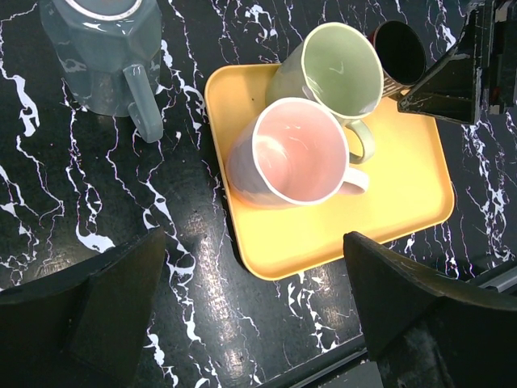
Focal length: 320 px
**Question:** Which horizontal direction in the image must a gripper holding the mug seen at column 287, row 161 go to deliver it to the handle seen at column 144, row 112, left or right?
[1] left
[2] right
**Answer:** 1

**Question:** Imagine showing someone this image flipped left-to-right; which object would they see farther left, the handle or the mug?
[1] the mug
[2] the handle
**Answer:** 1

